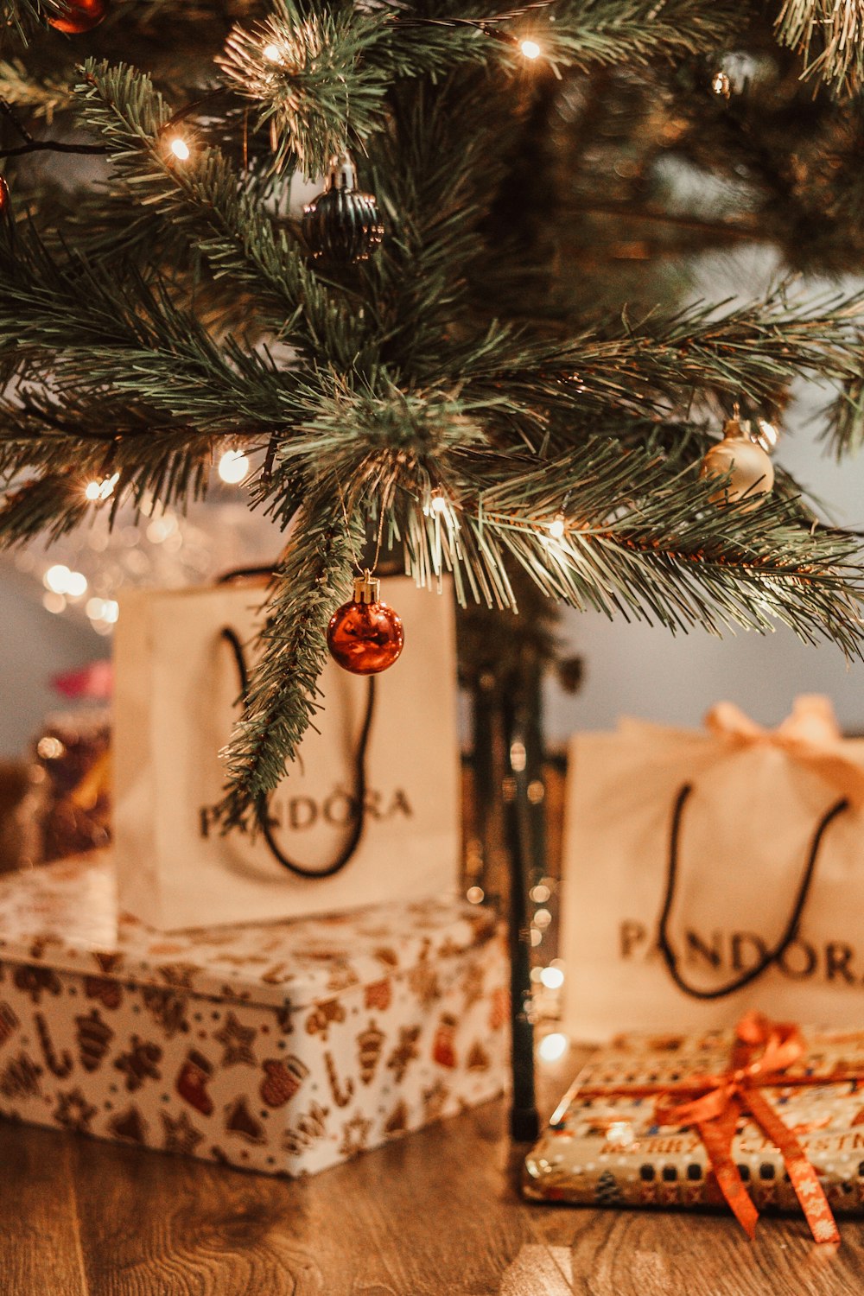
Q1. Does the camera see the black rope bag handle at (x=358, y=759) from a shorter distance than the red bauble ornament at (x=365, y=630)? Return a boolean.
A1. False

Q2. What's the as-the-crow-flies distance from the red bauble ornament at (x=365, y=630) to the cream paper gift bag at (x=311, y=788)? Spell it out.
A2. Eleven inches.

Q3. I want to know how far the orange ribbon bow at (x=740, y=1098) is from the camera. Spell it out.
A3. Thirty-seven inches.

